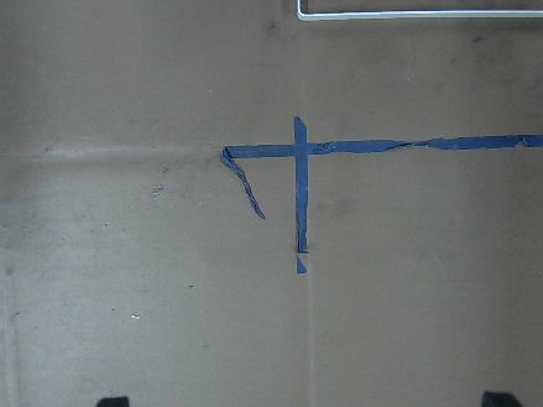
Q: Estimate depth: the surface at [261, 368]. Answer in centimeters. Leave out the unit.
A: 48.5
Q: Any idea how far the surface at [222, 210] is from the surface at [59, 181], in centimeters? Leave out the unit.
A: 13.6
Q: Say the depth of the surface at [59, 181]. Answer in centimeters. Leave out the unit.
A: 47.2
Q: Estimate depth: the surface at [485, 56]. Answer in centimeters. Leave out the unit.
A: 46.6
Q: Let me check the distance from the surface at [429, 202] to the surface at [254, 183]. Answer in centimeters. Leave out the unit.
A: 14.5
